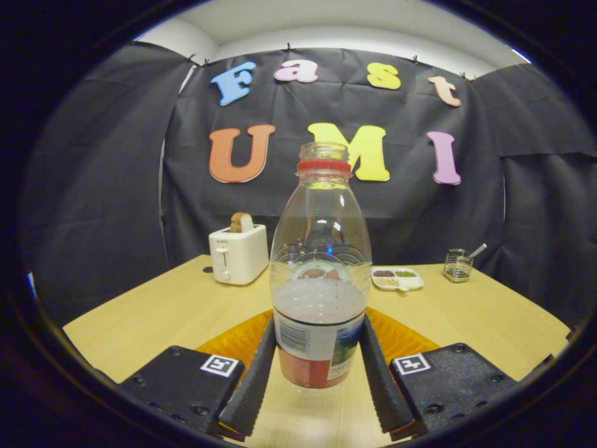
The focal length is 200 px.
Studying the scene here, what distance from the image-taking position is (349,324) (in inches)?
3.78

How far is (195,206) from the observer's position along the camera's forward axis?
824 mm

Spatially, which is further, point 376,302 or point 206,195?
point 206,195

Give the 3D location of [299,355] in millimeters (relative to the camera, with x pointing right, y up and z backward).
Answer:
(-1, -90, -98)

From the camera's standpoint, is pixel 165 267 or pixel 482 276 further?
pixel 165 267

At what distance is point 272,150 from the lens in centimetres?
80.8

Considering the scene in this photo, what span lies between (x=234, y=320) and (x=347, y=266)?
37.2 cm

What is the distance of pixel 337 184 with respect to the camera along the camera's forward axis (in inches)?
4.21

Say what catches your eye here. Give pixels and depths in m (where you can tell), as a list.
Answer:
- small white divided dish (397,278): 0.539 m
- wire holder (458,266)
- orange coaster (410,341): 0.082 m
- white toaster (238,253): 0.515 m
- wooden table (161,310): 0.356 m
- clear plastic bottle (320,261)

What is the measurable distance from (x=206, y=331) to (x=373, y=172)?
0.829 meters

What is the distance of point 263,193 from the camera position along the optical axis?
31.72 inches

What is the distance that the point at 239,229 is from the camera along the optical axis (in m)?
0.585

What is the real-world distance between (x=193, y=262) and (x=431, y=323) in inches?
29.75

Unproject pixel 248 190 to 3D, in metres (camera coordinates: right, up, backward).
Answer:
(-0.206, 0.159, -0.810)

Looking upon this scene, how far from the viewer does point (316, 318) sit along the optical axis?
0.307ft

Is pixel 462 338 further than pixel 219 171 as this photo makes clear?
No

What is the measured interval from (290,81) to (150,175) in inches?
34.44

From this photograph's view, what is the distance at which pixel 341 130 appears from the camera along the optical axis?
31.21 inches
